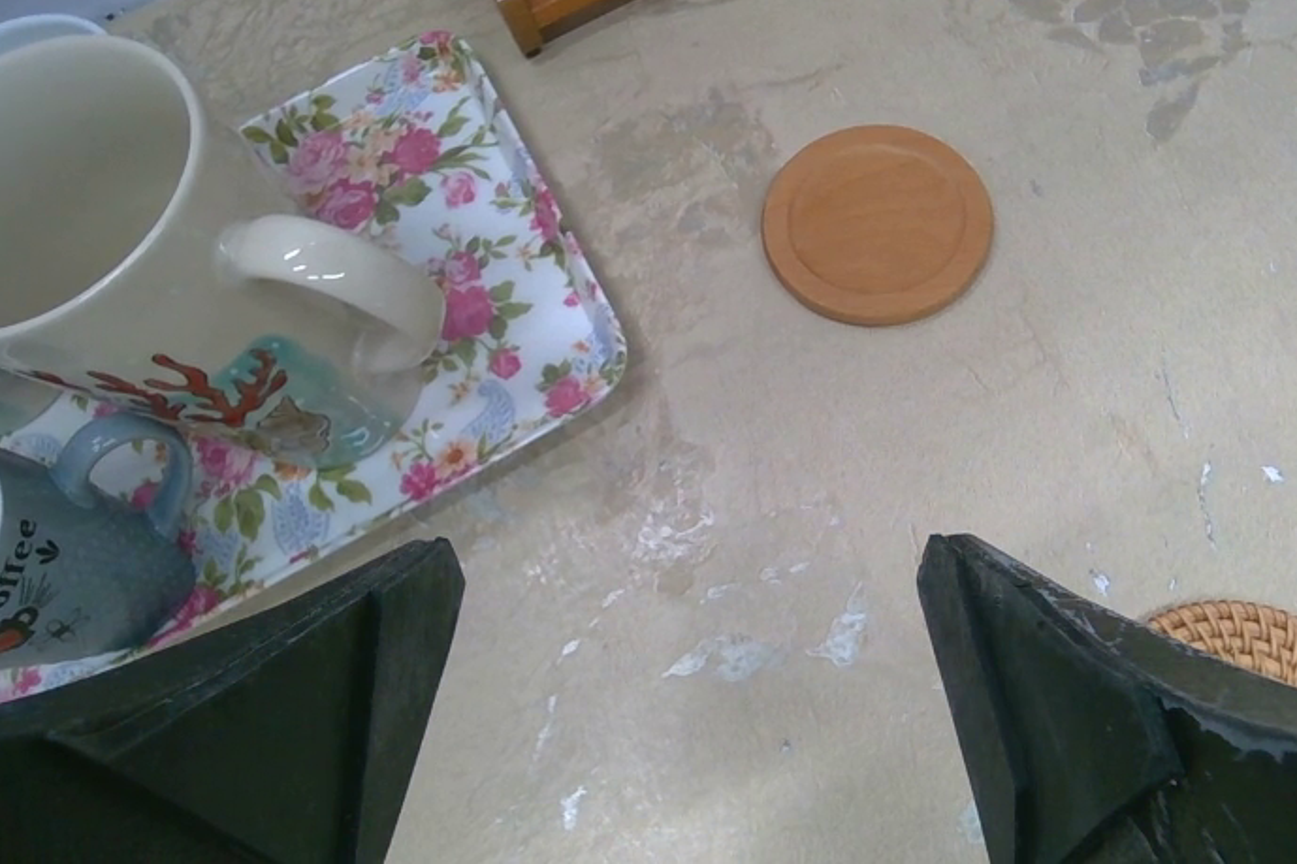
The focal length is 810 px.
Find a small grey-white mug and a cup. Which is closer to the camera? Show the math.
Small grey-white mug: at (61, 573), depth ≈ 24.5 cm
Cup: at (138, 281), depth ≈ 19.3 cm
Depths: 19.3 < 24.5
Closer to the camera: cup
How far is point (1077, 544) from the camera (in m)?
0.274
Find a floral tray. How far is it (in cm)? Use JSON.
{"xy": [392, 147], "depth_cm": 36.9}
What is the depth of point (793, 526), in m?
0.289
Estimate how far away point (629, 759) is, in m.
0.270
